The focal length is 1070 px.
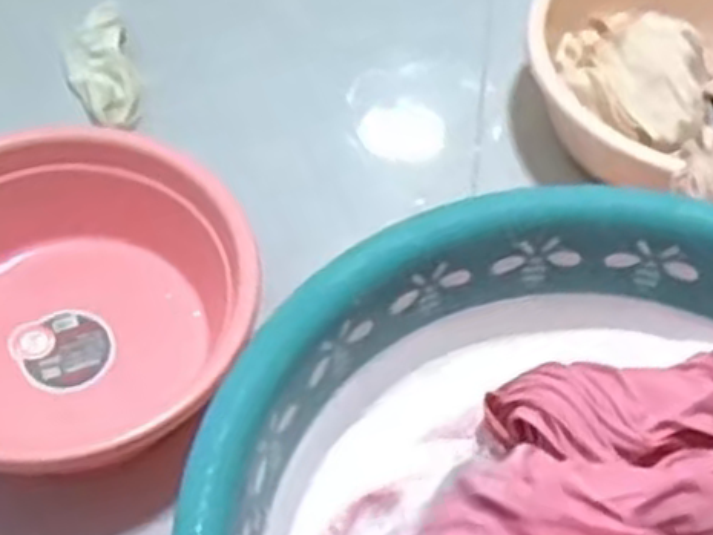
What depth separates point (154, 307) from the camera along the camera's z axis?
2.998ft

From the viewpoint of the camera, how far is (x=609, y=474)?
46.5 centimetres

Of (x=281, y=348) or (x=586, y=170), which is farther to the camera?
(x=586, y=170)

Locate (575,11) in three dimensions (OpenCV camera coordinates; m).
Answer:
(0.224, -0.262, 1.111)

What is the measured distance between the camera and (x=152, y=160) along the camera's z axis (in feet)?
2.89

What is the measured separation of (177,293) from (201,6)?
15.89 inches

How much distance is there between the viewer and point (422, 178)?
3.384ft

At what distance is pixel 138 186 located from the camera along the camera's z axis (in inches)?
36.18

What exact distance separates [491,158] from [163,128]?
0.32 m

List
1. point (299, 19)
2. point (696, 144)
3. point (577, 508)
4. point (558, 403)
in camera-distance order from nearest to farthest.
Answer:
1. point (577, 508)
2. point (558, 403)
3. point (696, 144)
4. point (299, 19)

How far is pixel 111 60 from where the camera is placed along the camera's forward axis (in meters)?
1.07

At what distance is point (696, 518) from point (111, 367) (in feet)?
1.80

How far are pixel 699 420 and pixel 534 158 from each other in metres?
0.60

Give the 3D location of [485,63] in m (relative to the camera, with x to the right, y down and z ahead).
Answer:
(0.134, -0.213, 1.127)

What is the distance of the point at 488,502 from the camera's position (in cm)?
43.4

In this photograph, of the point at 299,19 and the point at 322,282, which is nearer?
the point at 322,282

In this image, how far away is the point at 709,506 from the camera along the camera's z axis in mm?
471

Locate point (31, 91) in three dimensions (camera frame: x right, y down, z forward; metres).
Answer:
(-0.359, -0.195, 1.173)

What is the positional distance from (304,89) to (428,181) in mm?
180

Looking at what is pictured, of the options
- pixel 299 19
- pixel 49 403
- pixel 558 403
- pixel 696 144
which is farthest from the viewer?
pixel 299 19

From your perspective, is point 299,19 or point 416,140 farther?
point 299,19

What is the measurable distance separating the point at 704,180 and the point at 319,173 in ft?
1.14

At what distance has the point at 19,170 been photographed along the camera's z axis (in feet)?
2.89
